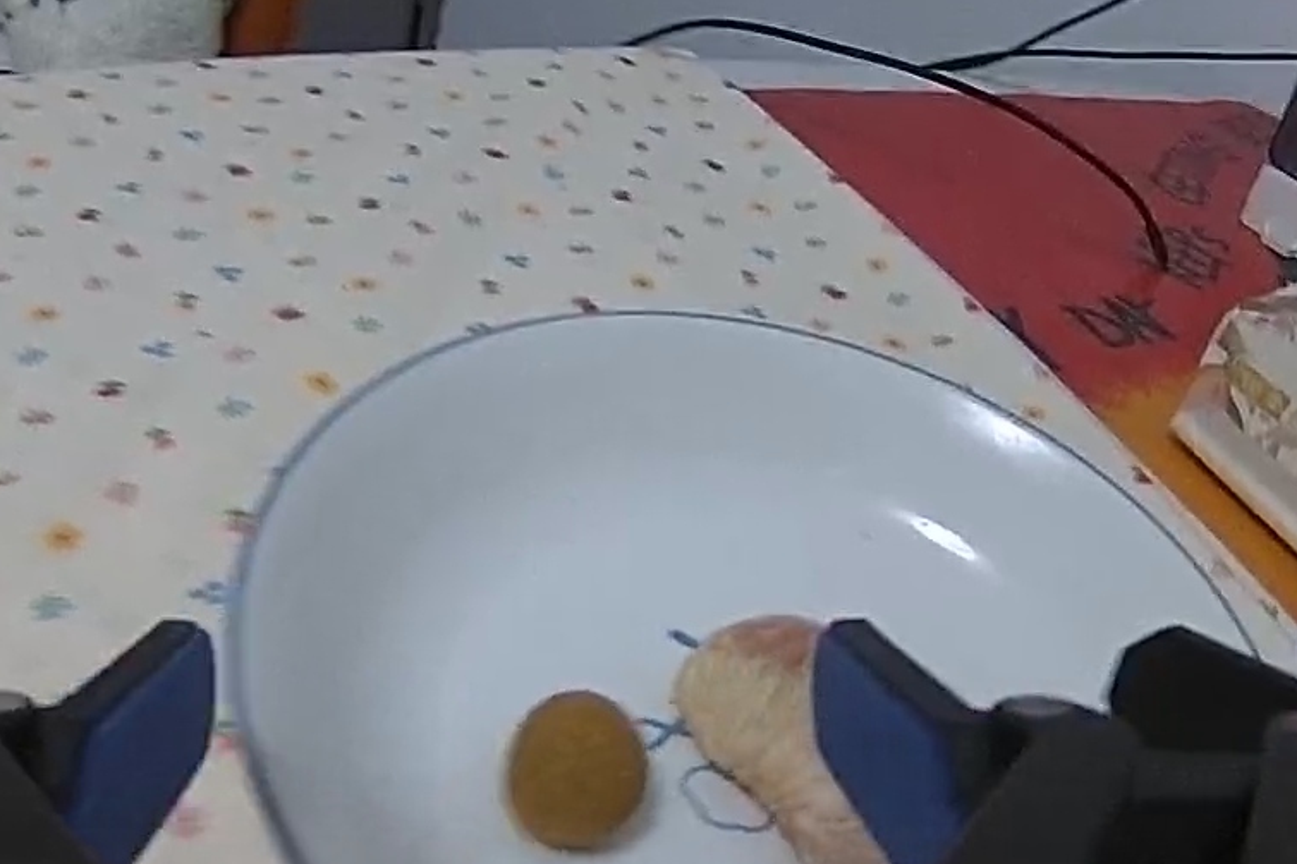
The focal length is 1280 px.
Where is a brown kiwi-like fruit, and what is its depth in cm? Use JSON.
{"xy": [578, 763], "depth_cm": 20.5}
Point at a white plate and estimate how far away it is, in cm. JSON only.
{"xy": [529, 514], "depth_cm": 26.6}
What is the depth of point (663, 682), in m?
0.248
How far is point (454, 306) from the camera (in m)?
0.356
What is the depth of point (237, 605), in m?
0.200
